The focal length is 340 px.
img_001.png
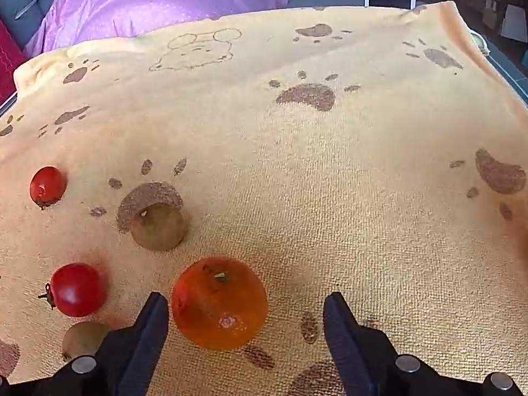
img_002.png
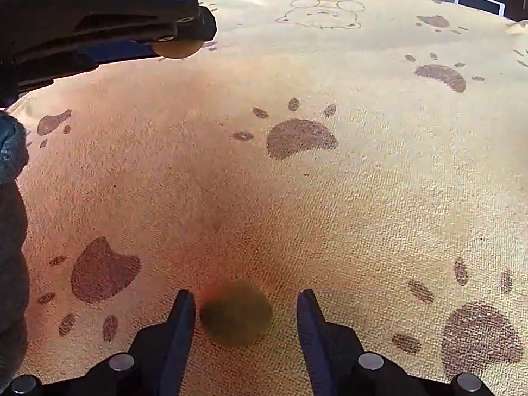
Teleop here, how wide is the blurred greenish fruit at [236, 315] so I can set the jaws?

about 1.2 in

